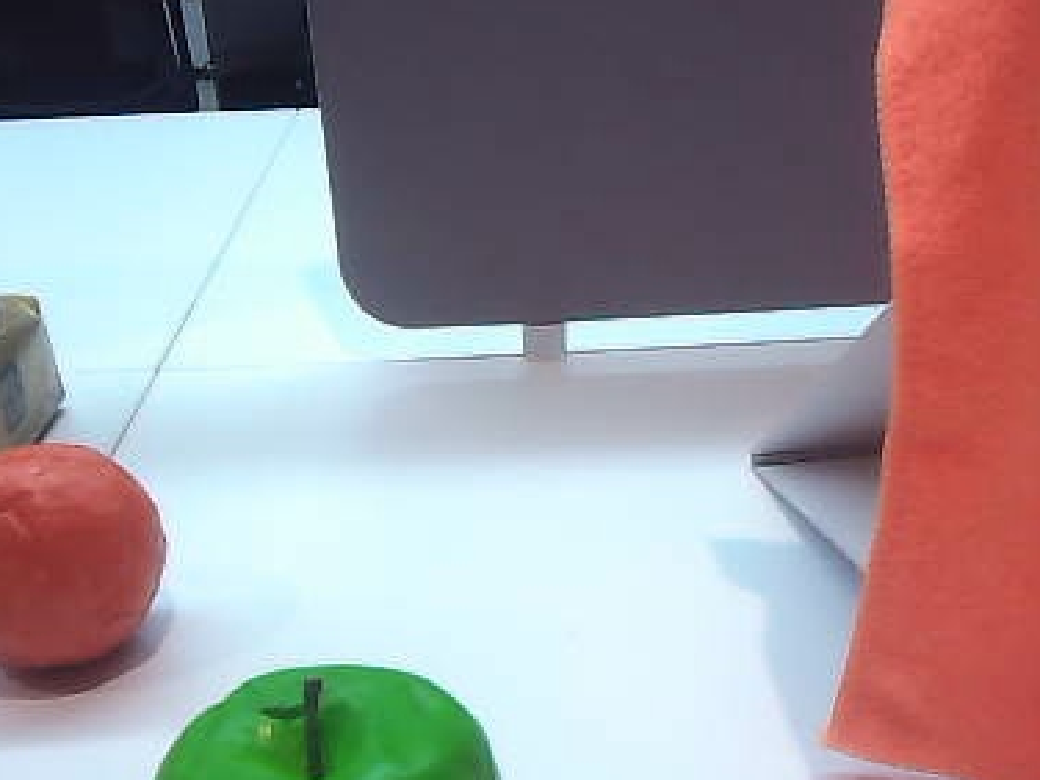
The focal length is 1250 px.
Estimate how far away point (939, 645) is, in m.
0.305
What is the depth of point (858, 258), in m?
0.645
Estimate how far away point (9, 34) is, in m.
2.970
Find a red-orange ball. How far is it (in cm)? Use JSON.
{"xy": [42, 546], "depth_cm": 37.5}
